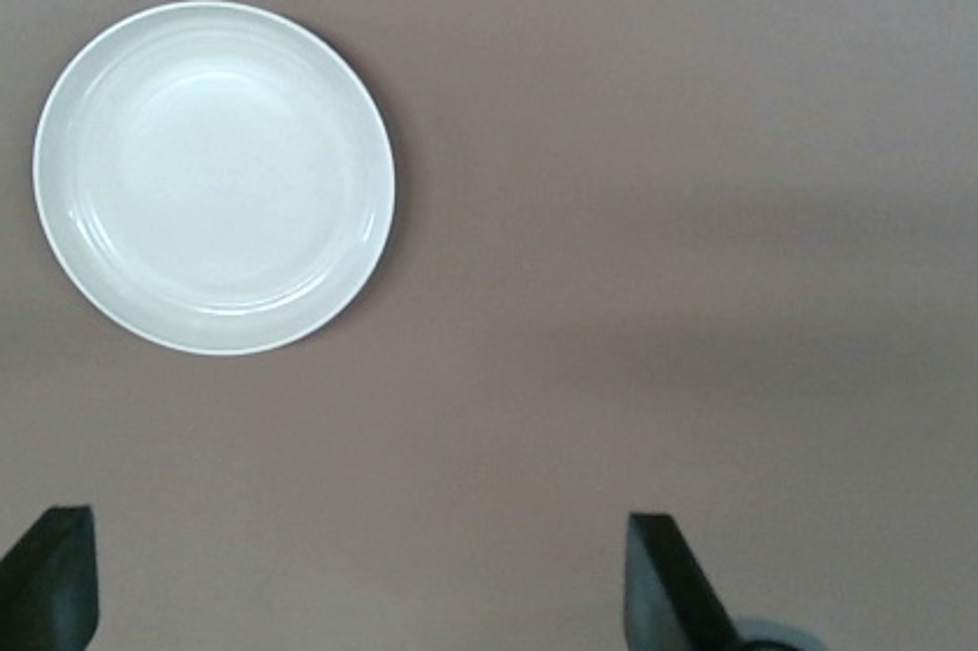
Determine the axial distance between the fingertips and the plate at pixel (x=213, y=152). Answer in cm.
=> 35.6 cm.
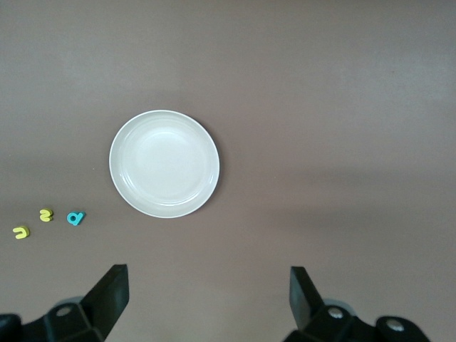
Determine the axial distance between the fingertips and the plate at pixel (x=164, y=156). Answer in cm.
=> 35.6 cm.
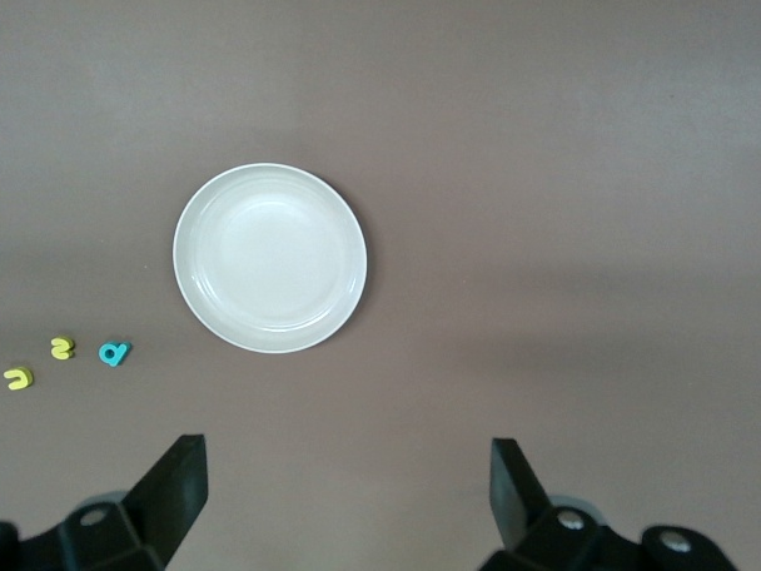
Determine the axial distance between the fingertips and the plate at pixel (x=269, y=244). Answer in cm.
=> 35.6 cm.
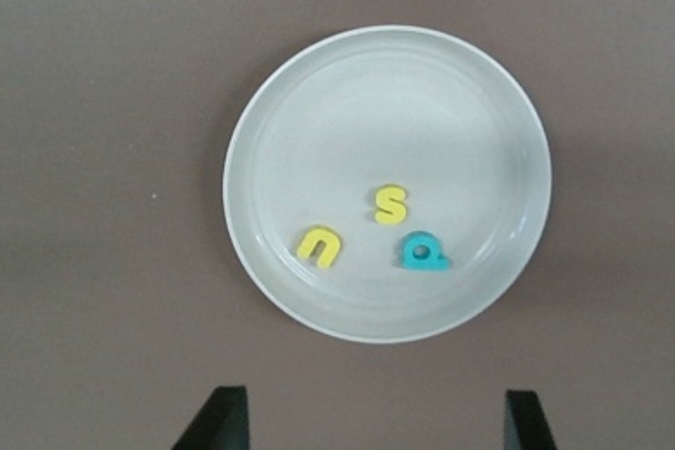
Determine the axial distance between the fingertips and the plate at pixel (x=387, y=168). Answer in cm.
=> 26.1 cm.
